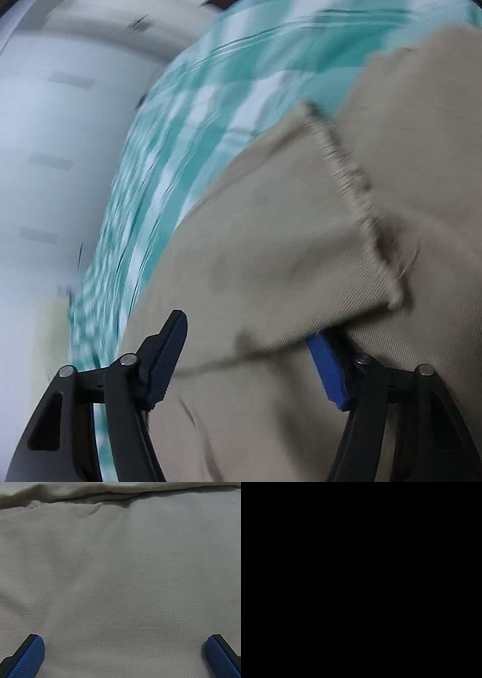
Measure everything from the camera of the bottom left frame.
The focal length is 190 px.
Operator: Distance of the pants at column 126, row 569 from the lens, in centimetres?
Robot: The pants at column 126, row 569 sits about 12.9 centimetres away.
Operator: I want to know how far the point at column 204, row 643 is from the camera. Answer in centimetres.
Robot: About 10.0 centimetres from the camera.
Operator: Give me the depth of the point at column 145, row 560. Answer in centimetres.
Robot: 13.3 centimetres, roughly.
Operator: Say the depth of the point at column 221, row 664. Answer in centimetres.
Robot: Roughly 7.9 centimetres from the viewpoint.
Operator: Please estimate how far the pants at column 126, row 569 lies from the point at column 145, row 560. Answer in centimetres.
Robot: The distance is about 1.5 centimetres.
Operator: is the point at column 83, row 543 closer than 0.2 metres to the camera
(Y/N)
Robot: Y
